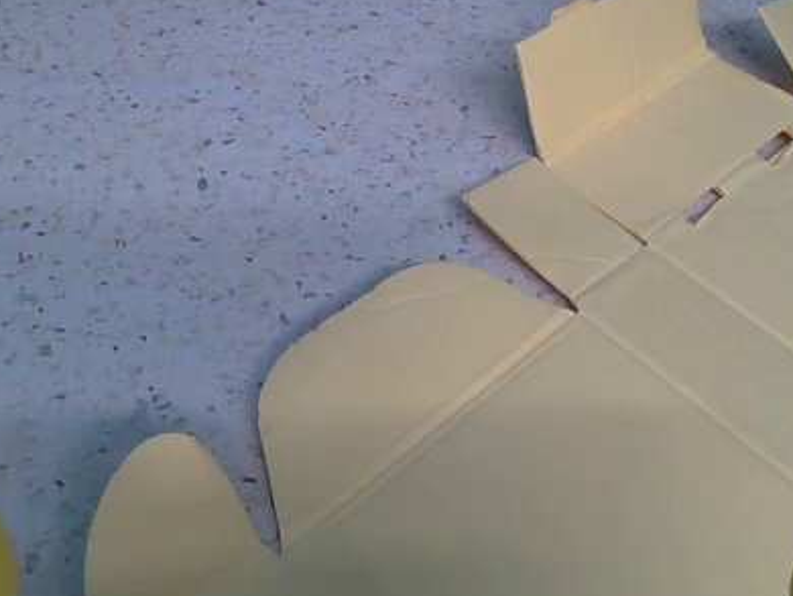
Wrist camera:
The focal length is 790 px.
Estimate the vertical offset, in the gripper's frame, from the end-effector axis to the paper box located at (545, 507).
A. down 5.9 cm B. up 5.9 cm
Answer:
A
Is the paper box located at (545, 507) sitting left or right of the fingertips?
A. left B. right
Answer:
B
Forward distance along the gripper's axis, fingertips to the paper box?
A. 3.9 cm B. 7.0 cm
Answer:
B
